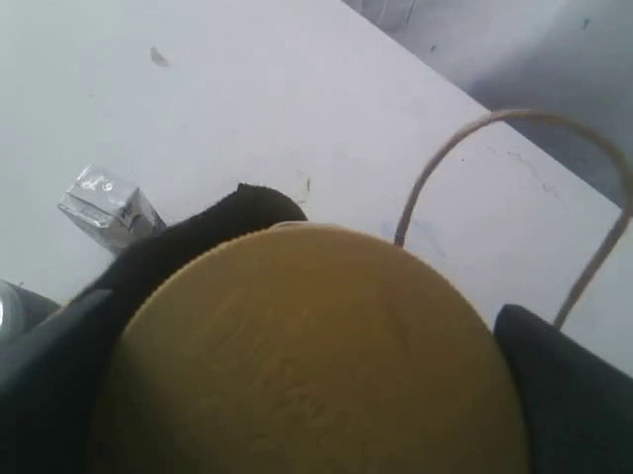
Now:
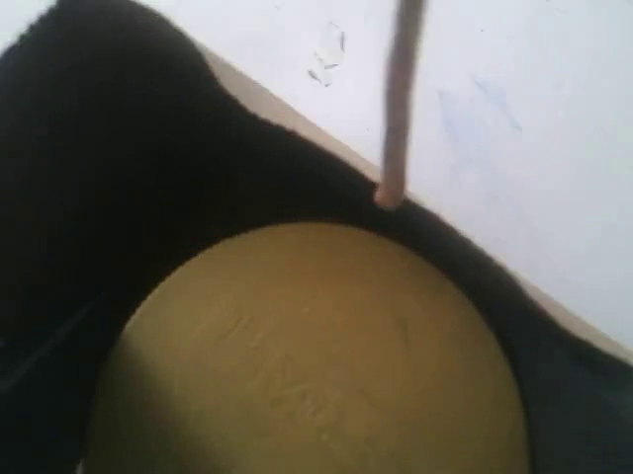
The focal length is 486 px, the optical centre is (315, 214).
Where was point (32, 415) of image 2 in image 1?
on the gripper
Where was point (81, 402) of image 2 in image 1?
on the gripper
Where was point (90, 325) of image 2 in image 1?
on the gripper
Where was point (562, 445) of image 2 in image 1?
on the gripper
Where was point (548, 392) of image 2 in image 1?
on the gripper
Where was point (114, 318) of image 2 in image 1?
on the gripper
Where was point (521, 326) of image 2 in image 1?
on the gripper
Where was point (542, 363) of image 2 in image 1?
on the gripper
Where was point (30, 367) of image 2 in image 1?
on the gripper
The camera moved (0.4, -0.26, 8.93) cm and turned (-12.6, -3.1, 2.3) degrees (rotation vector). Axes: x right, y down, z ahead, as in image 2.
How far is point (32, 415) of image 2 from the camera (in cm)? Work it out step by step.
Same point in image 1: it moves with the camera, so can't triangulate
Depth ~ 7.7 cm
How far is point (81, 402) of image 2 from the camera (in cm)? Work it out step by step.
Same point in image 1: it moves with the camera, so can't triangulate
Depth ~ 9.3 cm
